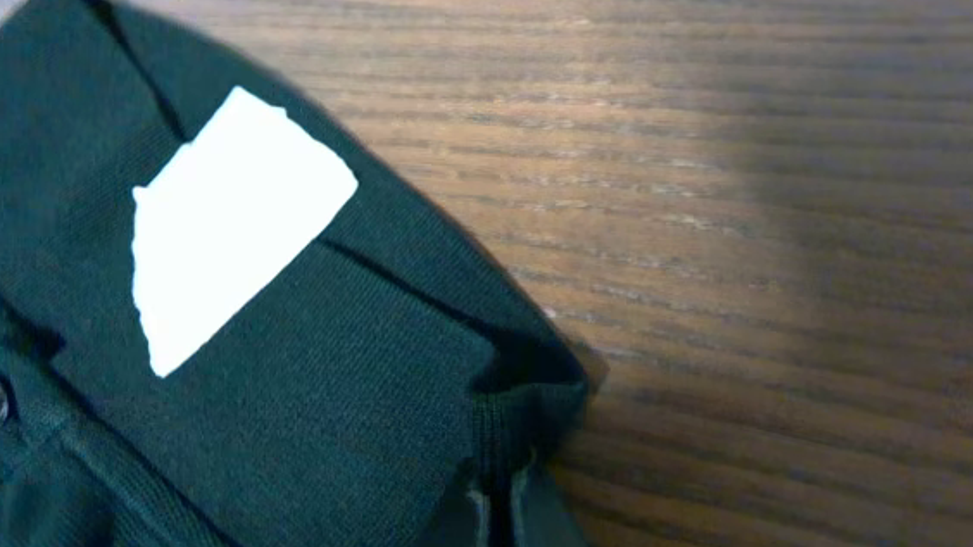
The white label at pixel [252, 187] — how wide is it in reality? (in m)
0.056 meters
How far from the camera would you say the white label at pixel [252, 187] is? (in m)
0.131 meters
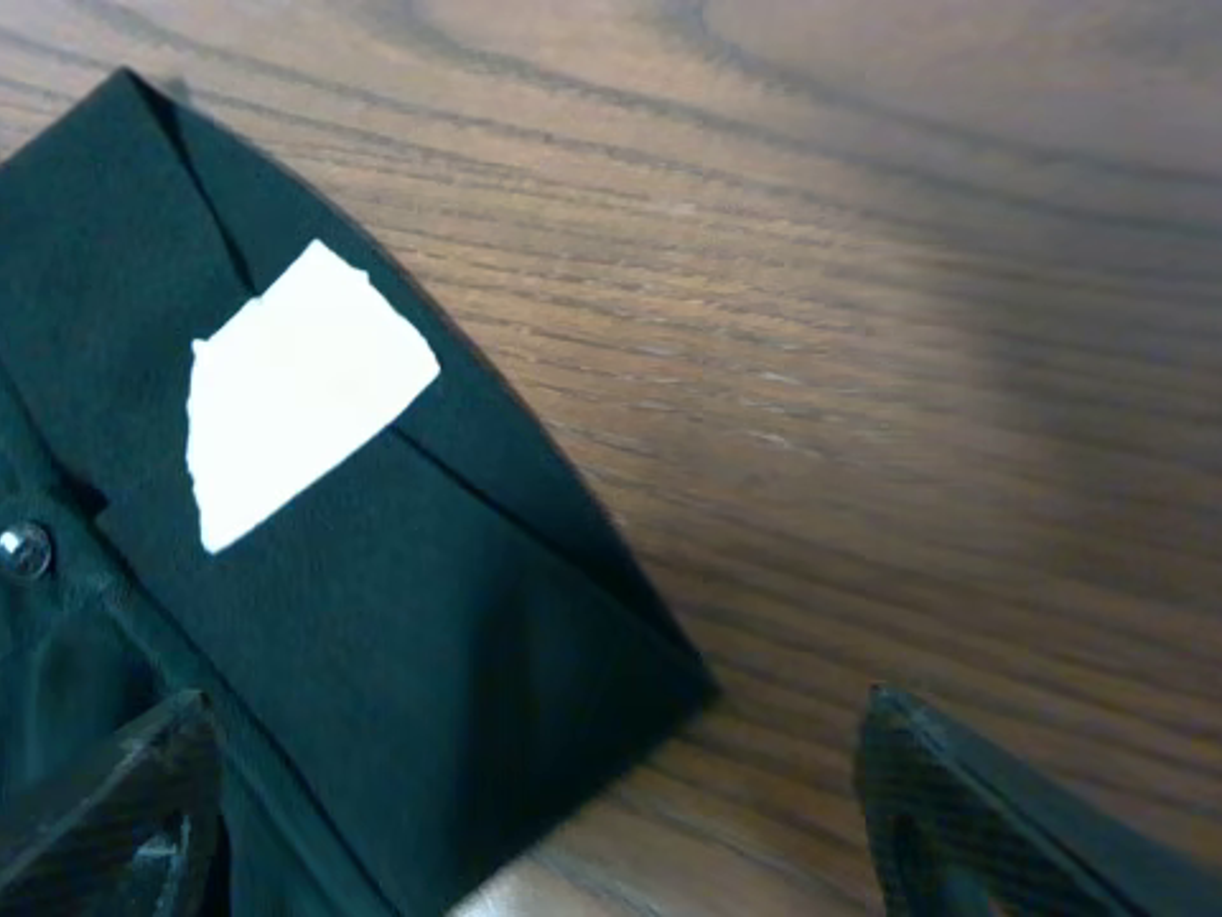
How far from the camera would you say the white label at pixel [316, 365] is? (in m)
0.170 meters
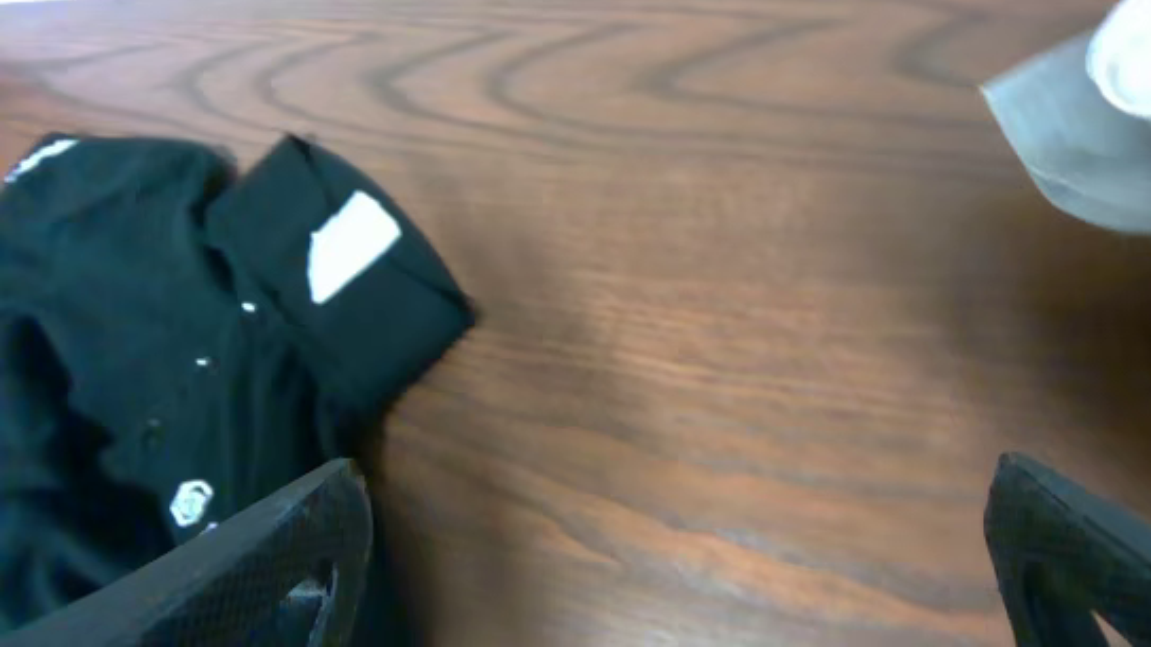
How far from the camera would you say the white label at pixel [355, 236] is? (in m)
0.388 meters
